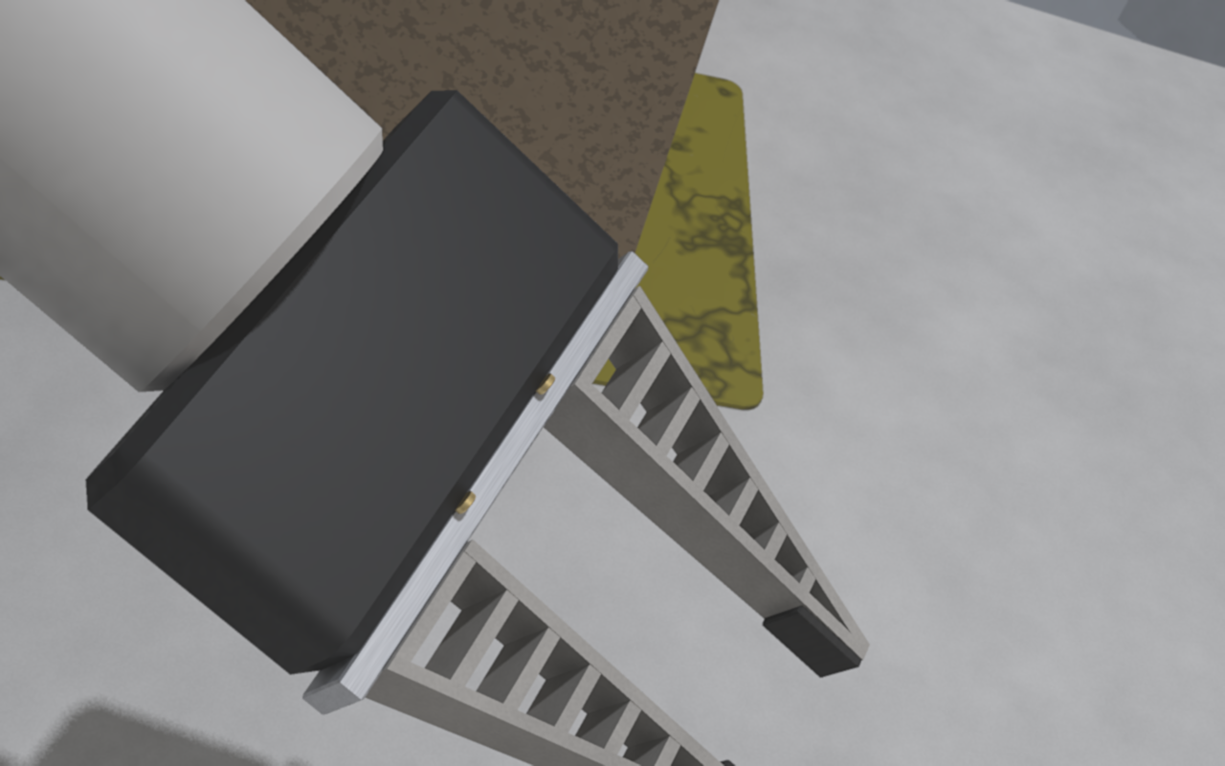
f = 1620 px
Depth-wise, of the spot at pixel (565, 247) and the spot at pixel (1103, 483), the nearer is the spot at pixel (565, 247).
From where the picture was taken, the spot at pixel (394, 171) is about 0.33 m away.
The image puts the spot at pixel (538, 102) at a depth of 0.52 m.
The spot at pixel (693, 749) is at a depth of 0.33 m.
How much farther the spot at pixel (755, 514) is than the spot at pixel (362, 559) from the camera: 0.07 m.
